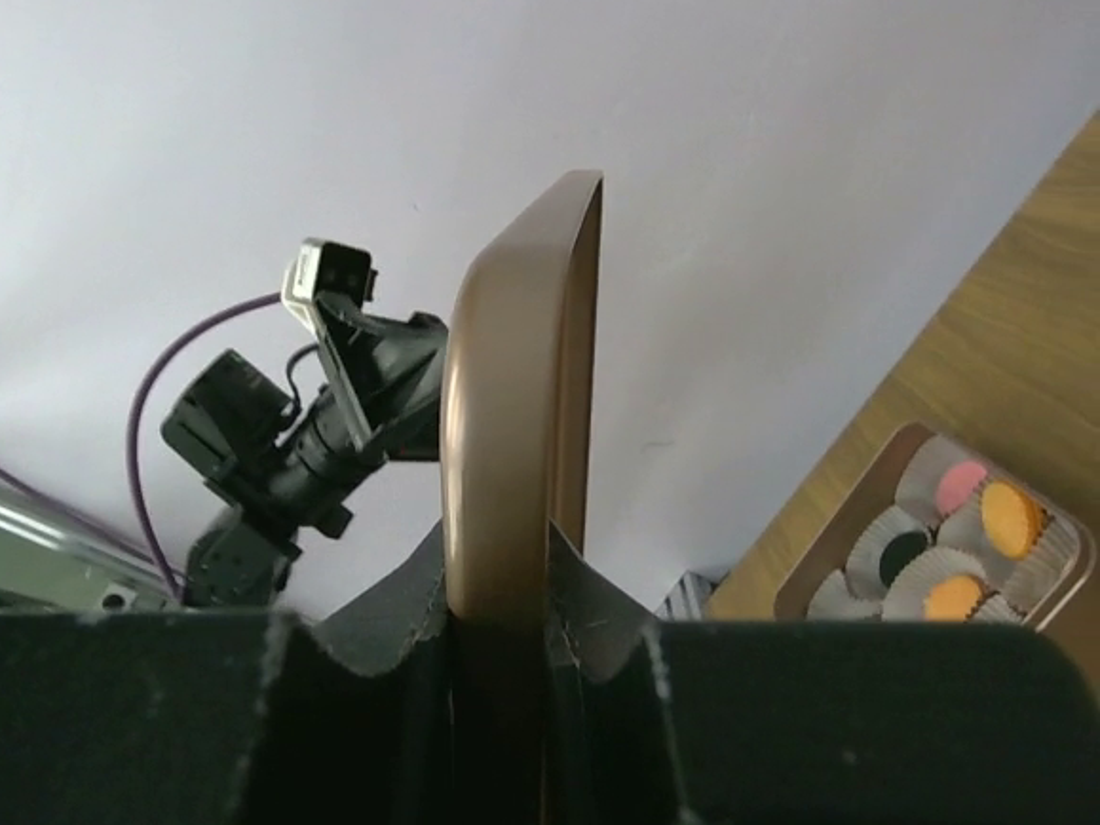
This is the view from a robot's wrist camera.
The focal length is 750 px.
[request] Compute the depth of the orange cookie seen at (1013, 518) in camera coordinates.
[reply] 435 mm
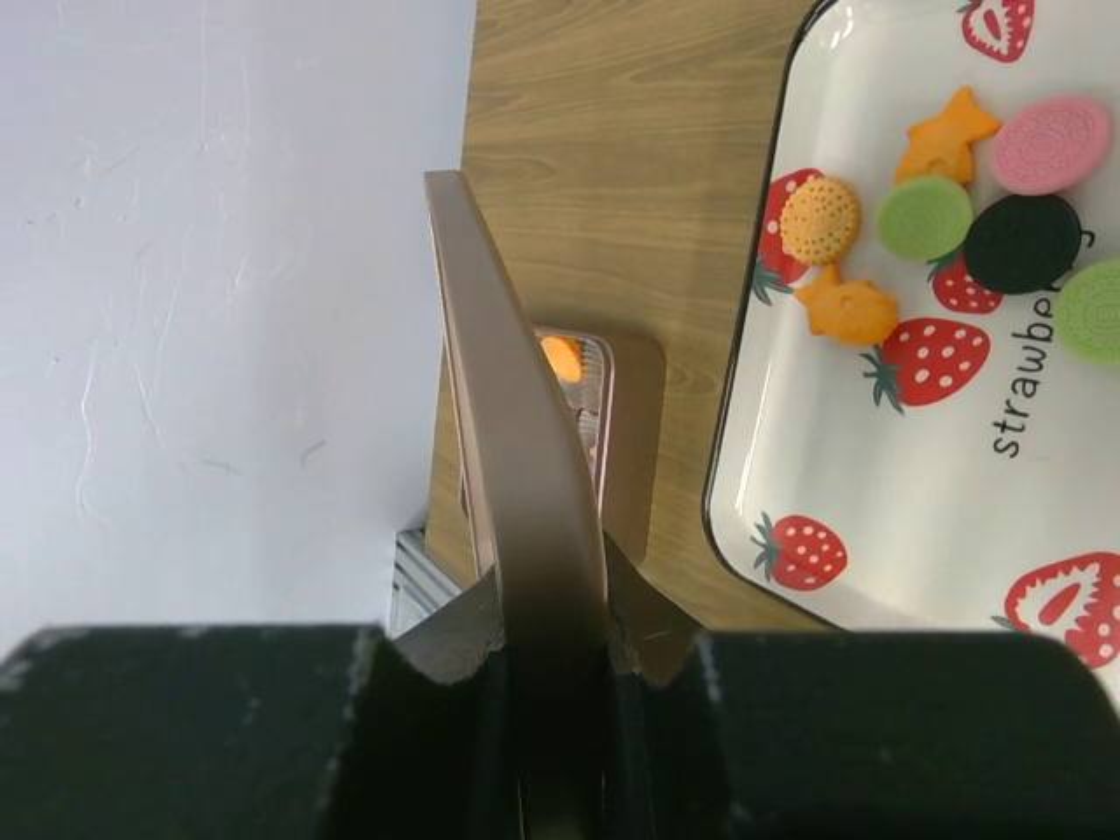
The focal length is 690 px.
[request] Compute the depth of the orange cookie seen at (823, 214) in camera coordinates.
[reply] 380 mm
